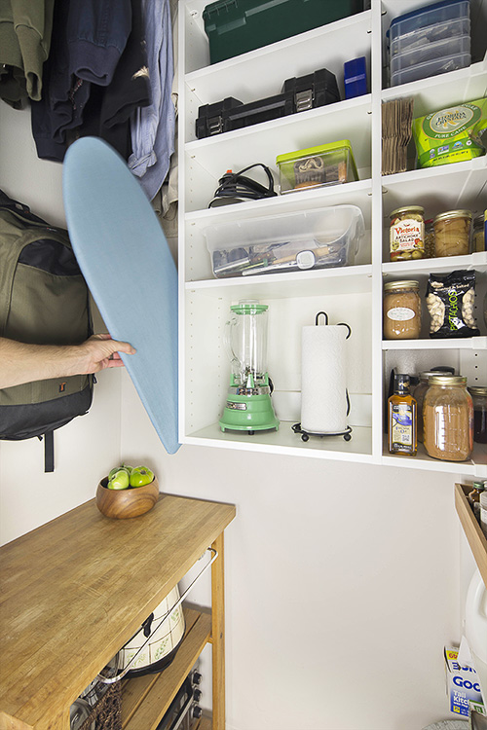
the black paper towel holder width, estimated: 0.160 meters
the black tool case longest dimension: 0.377 meters
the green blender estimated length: 0.413 meters
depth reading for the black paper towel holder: 1.212 meters
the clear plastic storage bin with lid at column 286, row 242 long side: 0.399 meters
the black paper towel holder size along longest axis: 0.333 meters
